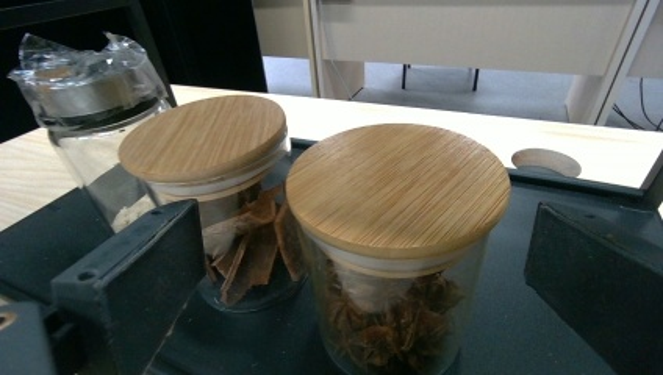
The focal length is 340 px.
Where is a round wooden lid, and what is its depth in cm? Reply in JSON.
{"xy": [208, 136], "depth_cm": 13.4}
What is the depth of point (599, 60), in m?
1.211
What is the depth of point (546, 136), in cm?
30.9
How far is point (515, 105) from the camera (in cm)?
182.1
